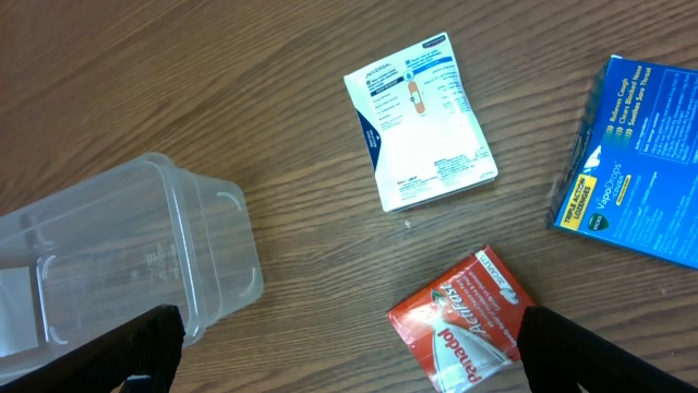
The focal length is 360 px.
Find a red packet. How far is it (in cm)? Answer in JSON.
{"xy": [464, 321], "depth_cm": 23.5}
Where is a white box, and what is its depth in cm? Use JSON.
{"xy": [420, 121], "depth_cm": 24.6}
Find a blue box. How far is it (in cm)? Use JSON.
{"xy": [633, 164], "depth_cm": 20.9}
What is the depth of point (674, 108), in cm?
20.6
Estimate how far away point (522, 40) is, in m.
0.264
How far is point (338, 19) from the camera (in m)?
0.314
